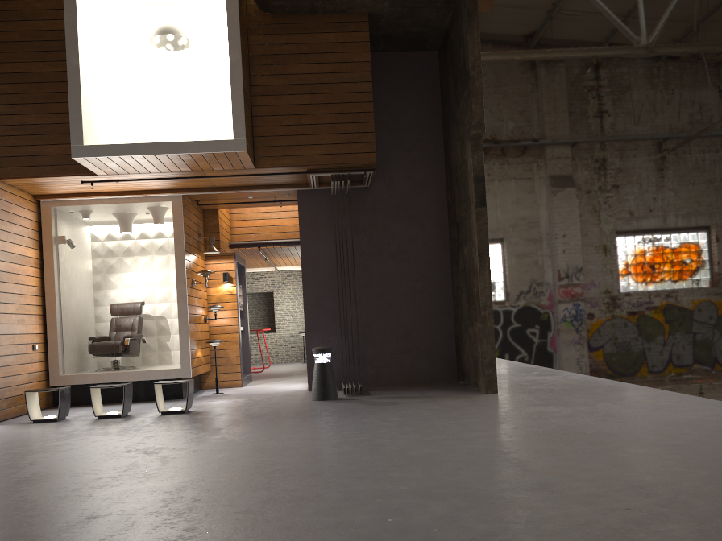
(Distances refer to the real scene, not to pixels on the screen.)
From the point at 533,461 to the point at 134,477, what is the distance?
268cm

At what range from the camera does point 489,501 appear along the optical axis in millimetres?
3613

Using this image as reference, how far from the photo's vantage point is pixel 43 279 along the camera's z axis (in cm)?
1050

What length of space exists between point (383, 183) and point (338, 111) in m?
1.71

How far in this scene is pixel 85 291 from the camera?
38.4 ft

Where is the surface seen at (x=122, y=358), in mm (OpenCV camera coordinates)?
(-4015, 1487, 12051)

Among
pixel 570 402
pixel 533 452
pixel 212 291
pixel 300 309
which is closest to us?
pixel 533 452

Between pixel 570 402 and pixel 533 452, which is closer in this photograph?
pixel 533 452

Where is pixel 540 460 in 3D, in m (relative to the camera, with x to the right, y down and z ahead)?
(1.17, 1.24, 4.56)

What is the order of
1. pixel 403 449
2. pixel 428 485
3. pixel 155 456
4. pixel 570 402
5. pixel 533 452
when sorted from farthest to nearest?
pixel 570 402 → pixel 155 456 → pixel 403 449 → pixel 533 452 → pixel 428 485

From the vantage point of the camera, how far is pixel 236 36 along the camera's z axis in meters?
8.60

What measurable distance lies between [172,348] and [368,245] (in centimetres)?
394

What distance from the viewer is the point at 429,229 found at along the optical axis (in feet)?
35.7

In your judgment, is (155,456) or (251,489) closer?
(251,489)

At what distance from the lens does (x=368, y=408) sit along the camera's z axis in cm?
798

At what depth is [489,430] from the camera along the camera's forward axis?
233 inches

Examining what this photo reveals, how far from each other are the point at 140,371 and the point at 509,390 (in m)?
5.29

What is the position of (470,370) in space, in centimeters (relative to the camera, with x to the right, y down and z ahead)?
(150, 138, 969)

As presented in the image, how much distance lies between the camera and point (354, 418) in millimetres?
7222

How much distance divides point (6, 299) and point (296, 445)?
214 inches

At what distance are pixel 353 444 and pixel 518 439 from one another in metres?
1.29

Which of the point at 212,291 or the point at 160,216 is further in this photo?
the point at 212,291

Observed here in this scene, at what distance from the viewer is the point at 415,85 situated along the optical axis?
1105 cm
